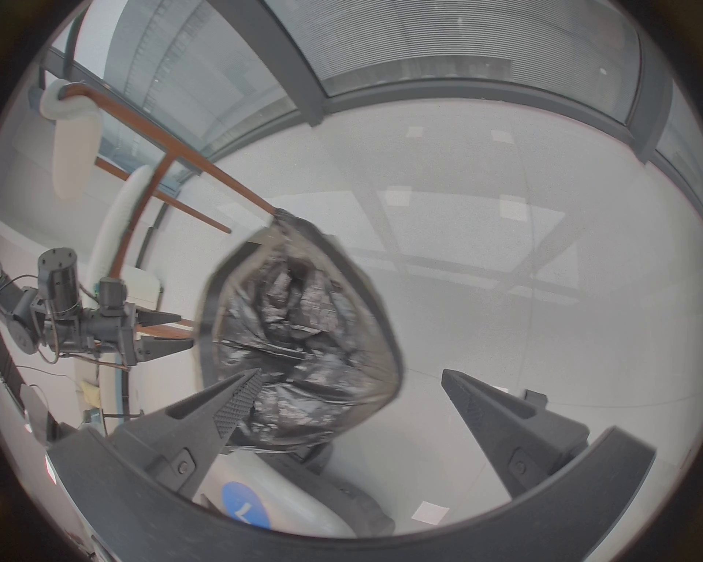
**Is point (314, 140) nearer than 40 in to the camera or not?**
Yep

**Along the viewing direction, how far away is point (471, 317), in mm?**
321

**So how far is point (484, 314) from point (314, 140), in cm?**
88.3

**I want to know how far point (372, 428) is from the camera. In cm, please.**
33.2

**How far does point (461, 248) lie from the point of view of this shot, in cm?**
36.1

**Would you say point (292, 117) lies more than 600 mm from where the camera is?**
Yep

